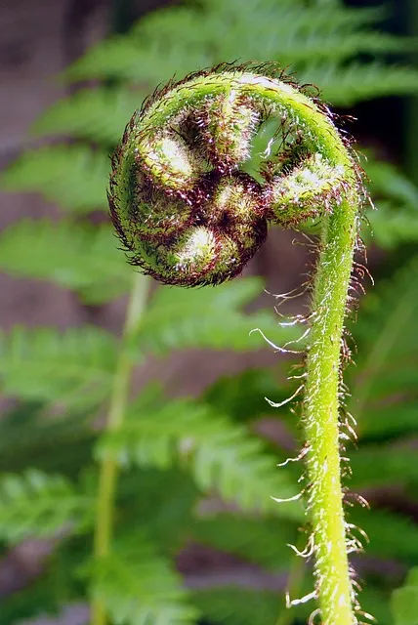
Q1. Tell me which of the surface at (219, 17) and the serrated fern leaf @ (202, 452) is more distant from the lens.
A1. I think the surface at (219, 17).

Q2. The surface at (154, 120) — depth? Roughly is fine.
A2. Somewhere near 19 centimetres.

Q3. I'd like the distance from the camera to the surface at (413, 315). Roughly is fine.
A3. Estimated at 41 centimetres.

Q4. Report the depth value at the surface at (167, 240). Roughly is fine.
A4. The depth is 20 centimetres.

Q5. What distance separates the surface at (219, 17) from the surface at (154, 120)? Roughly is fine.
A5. About 24 centimetres.

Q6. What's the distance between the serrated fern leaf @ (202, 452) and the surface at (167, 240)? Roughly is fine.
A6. About 14 centimetres, straight-line.

